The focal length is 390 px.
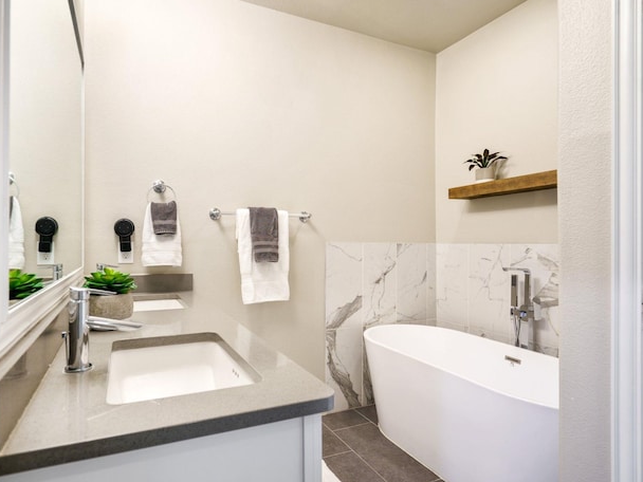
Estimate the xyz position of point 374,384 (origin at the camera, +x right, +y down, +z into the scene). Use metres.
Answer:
(0.32, 0.86, 2.37)

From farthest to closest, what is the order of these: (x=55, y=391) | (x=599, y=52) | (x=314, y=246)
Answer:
(x=314, y=246), (x=599, y=52), (x=55, y=391)

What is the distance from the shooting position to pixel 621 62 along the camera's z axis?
108cm

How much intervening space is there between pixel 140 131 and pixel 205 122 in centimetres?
37

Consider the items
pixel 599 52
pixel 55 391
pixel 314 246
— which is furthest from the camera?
pixel 314 246

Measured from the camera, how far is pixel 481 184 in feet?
8.32

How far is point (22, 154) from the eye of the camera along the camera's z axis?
32.1 inches

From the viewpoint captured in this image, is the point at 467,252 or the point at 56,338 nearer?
the point at 56,338

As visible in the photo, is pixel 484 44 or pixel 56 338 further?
pixel 484 44

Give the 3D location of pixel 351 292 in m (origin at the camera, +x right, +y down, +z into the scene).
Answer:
(0.21, 0.36, 2.76)

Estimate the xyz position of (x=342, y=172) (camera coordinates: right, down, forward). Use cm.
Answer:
(14, -48, 274)

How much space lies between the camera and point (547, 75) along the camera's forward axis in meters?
2.30

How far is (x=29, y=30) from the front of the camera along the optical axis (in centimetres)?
86

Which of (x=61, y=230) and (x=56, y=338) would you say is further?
(x=61, y=230)

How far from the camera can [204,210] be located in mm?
2320

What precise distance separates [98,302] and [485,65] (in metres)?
2.75

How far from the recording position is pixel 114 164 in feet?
6.92

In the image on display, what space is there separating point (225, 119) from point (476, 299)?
2046 millimetres

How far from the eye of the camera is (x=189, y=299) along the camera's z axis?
79.3 inches

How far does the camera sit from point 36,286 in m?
0.90

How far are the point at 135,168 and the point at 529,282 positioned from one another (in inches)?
92.9

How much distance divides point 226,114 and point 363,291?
148 centimetres

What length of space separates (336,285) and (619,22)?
2.00 metres
